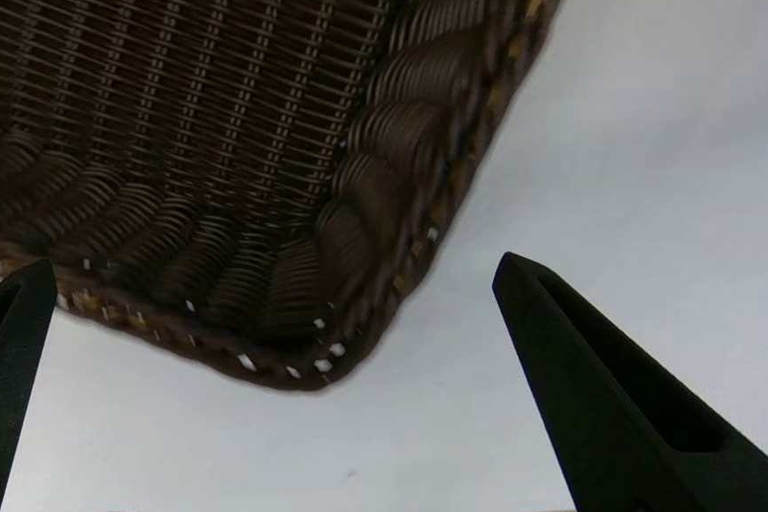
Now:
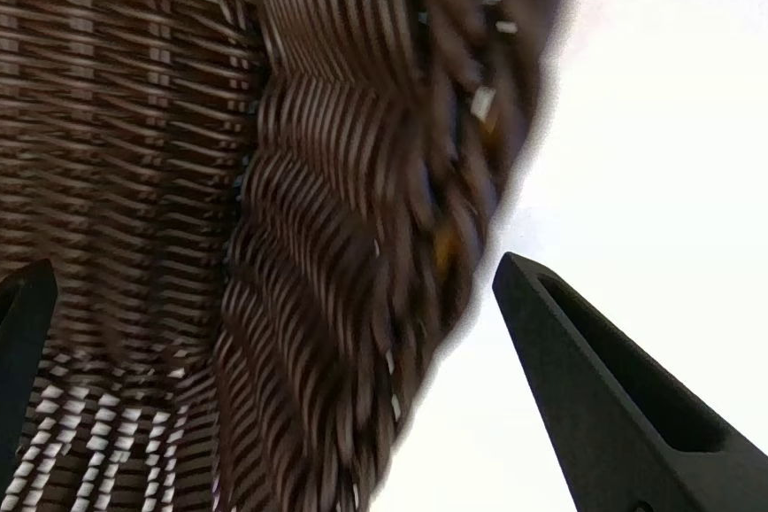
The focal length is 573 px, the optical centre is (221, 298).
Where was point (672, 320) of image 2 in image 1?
[687, 331]
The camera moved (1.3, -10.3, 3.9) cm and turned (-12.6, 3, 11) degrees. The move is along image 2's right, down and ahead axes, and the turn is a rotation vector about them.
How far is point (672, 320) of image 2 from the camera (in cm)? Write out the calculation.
Same point in image 1: (687, 331)
Lens distortion: small
With the camera's turn undone = (687, 331) rotated by (12.6, -3, -11) degrees = (637, 120)
Disparity in y = 120 - 320 = -200 px
Pixels from centre = 120 - 298 = -178 px
Depth = (focal length * move down - pixels from centre * move ahead) / disparity = (573 * (-10.3) - (-178) * 3.9) / (-200) = (-5901.9 - (-694.2)) / (-200) = -5207.7 / (-200) = 26.0 cm
